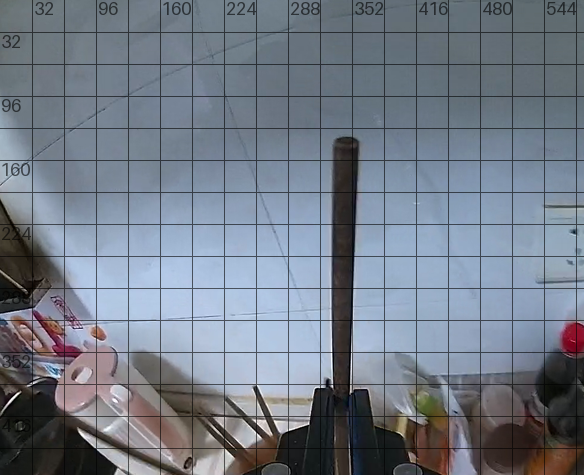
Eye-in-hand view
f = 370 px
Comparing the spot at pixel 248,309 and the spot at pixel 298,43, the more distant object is the spot at pixel 248,309.
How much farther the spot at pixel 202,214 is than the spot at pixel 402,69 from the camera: 0.131 meters.
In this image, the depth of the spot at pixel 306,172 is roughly 0.339 meters.
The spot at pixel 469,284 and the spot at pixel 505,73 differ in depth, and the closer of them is the spot at pixel 505,73.
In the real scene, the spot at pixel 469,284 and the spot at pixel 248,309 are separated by 0.267 meters, point to point.
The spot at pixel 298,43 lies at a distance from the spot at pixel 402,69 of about 0.086 meters.
